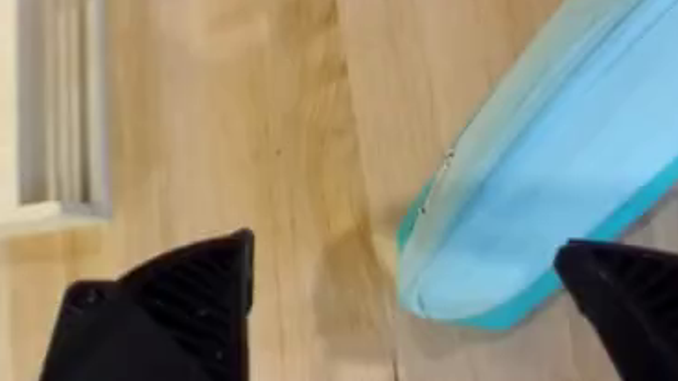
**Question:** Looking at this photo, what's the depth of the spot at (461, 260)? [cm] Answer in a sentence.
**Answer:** The spot at (461, 260) sits about 27.3 centimeters away.

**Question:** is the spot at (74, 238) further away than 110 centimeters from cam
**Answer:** Nope

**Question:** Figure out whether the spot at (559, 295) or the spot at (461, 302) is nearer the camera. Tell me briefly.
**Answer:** Going with the spot at (461, 302).

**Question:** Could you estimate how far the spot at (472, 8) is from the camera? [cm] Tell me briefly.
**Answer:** Approximately 38.6 centimeters.

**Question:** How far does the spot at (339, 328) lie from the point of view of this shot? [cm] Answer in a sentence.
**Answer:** It's about 37.5 centimeters away.

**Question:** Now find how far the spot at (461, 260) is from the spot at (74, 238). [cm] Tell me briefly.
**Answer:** ~28.7 centimeters

